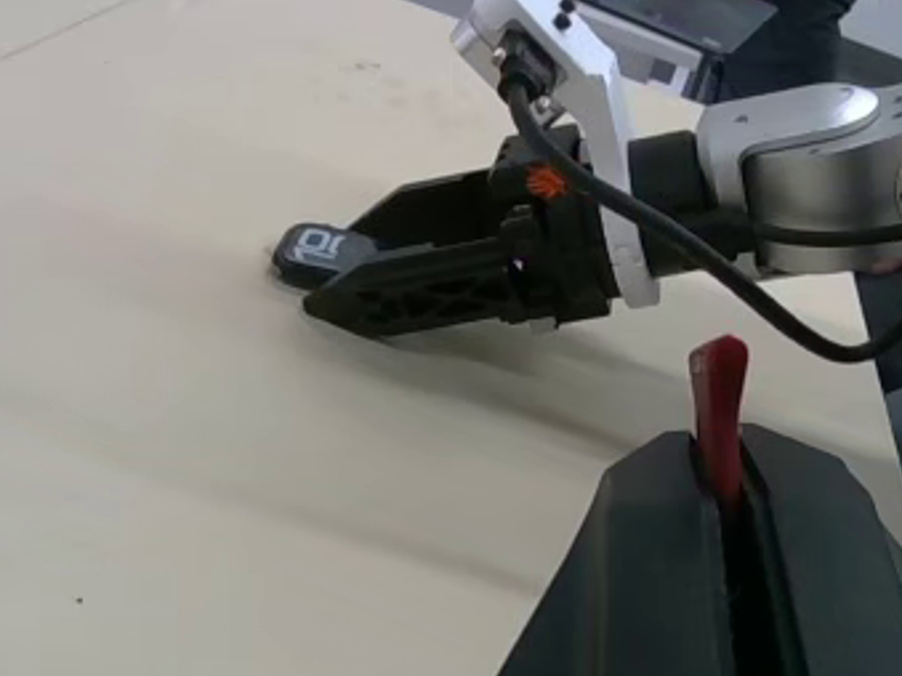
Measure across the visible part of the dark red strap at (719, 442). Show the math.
Real size ≈ 1.3 cm
Opposite edges: (719, 339), (719, 504)
Size in pixels = 504 - 339 = 165 px
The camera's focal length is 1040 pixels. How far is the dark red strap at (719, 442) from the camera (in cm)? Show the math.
Distance = focal length * real size / size in pixels = 1040 * 1.3 / 165 = 8.2 cm
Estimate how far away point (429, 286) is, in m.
0.338
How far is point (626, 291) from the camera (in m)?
0.338
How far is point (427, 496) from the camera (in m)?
0.293
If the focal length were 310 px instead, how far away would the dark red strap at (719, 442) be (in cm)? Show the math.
Distance = focal length * real size / size in pixels = 310 * 1.3 / 165 = 2.4 cm
